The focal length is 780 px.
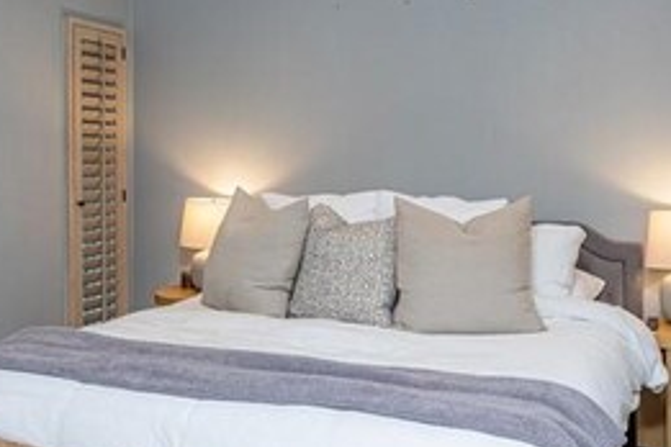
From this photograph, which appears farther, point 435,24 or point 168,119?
point 168,119

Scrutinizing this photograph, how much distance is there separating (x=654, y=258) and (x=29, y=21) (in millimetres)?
3308

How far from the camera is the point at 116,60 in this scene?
4.70 metres

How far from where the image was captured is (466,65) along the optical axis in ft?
12.8

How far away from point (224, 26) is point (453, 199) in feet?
5.74

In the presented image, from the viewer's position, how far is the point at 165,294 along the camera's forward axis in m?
4.26

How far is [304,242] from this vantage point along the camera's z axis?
3345mm

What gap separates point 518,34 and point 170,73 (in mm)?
2096

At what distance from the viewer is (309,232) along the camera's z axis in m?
3.37

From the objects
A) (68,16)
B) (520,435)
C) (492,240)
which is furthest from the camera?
(68,16)

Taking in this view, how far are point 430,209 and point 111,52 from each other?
2.31 meters

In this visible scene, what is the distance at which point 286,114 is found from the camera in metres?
4.37

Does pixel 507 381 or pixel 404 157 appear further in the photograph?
pixel 404 157

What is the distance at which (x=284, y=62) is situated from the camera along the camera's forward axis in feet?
14.3

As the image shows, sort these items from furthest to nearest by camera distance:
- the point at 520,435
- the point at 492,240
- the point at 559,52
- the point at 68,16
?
the point at 68,16
the point at 559,52
the point at 492,240
the point at 520,435

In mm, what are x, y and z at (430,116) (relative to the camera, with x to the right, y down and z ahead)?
(508, -564, 4013)

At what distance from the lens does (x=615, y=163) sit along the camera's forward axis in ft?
11.8

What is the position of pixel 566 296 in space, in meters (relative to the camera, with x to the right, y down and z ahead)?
(0.97, 0.30, 3.19)

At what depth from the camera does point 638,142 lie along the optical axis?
11.6 feet

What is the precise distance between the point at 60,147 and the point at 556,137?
8.68 feet

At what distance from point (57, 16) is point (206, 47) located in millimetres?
799

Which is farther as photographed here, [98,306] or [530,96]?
[98,306]

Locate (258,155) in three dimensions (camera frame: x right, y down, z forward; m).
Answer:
(-0.42, -0.40, 4.46)
